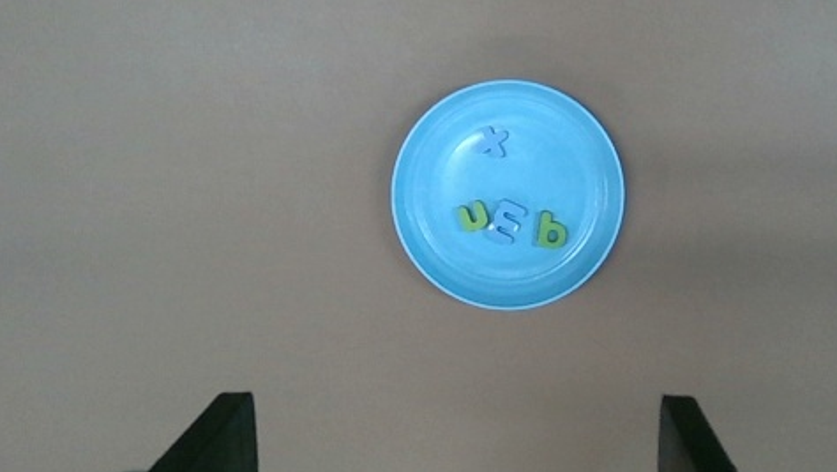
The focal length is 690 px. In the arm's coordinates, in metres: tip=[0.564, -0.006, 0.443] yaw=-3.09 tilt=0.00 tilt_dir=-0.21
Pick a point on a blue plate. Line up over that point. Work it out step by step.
Blue plate: at (507, 177)
Where the gripper would land: (490, 202)
Gap right in the image ≈ 0.016 m
Gap up in the image ≈ 0.021 m
Image right, in the arm's axes = (cos(yaw), sin(yaw)) = (cos(-3.09), sin(-3.09)) = (-0.999, -0.052)
Image up, in the arm's axes = (-sin(yaw), cos(yaw)) = (0.052, -0.999)
Move = gap right × image right + gap up × image up = 0.016 × (-0.999, -0.052) + 0.021 × (0.052, -0.999) = (-0.015, -0.022) m
Target = tip + move = (0.564, -0.006) + (-0.015, -0.022) = (0.549, -0.028) m
Length of the move = √((-0.015)² + (-0.022)²) = 0.027 m
Lined up before moving (within 0.02 m)? 0.027 ≥ 0.02, so no
